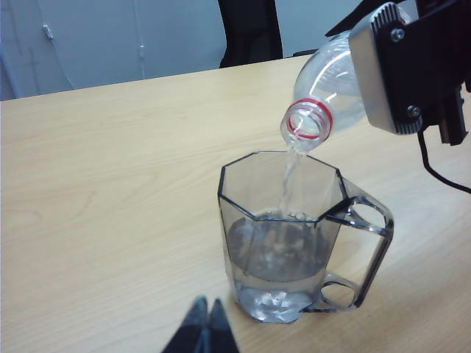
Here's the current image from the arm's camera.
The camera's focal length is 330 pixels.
Lateral shift needed to align the end effector with the mug at (x=280, y=237)? 3.0cm to the right
Across and up/down, how far is the bottle at (x=327, y=104) from where the TCP is pointing? 6.5cm to the right, then 1.4cm up
What's the approach distance from the fingertips to the mug at (x=280, y=237)? 8.3cm
Estimate the camera's range to the bottle at (x=327, y=104). 22.2cm
